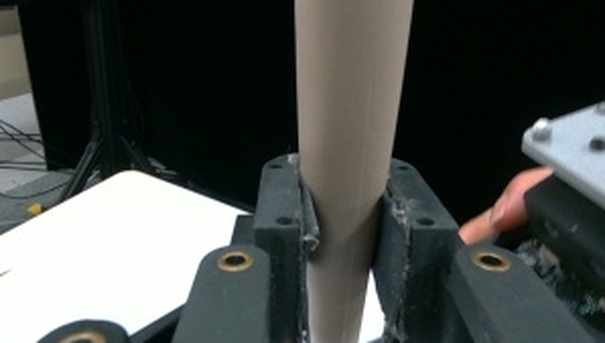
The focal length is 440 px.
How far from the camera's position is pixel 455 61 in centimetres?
103.7

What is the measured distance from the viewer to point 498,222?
6.86 inches

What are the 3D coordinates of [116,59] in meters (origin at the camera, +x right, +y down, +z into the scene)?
(-0.587, -0.353, 1.376)

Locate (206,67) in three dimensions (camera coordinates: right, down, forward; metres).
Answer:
(-0.290, -0.311, 1.314)

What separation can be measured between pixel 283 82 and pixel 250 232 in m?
1.171

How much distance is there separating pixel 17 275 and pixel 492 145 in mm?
999

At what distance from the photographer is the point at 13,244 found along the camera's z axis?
504 millimetres

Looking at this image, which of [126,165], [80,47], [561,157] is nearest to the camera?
[561,157]

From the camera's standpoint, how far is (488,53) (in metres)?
1.003

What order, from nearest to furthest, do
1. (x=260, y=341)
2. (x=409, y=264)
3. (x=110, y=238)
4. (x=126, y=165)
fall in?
(x=260, y=341) < (x=409, y=264) < (x=110, y=238) < (x=126, y=165)

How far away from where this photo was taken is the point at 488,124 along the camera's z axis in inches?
41.91

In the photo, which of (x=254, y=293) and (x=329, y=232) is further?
(x=329, y=232)

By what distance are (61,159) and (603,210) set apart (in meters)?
1.676

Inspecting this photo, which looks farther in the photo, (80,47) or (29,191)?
(29,191)

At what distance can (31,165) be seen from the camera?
1.723m

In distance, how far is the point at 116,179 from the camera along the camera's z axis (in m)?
0.643

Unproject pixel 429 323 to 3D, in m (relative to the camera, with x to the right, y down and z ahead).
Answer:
(0.023, 0.028, 0.081)

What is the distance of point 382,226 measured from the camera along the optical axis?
9.1 cm

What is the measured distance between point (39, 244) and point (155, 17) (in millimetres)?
990

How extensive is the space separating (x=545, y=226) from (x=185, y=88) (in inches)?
52.83

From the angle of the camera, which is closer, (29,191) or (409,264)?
(409,264)

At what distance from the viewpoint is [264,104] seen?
4.198 ft

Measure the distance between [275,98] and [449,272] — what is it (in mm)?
1210
